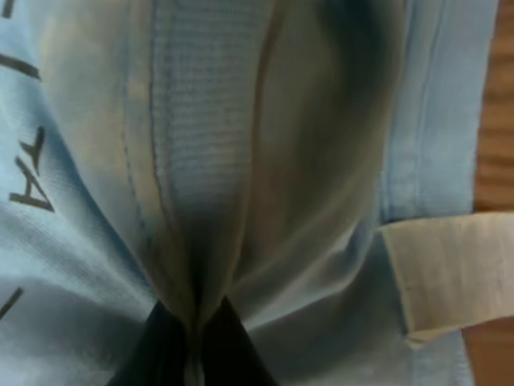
Question: How much more must the gripper move forward for its fingers to be level with the white tag seen at [480, 260]? Measure in cm.
Answer: Depth-wise, along the approach, the white tag seen at [480, 260] lies in front of the fingers by 3.7 cm.

Question: Where does the white tag seen at [480, 260] sit laterally compared with the fingertips? Measure in cm.
Answer: The lateral offset of the white tag seen at [480, 260] from the gripper fingertips is 8.7 cm right.

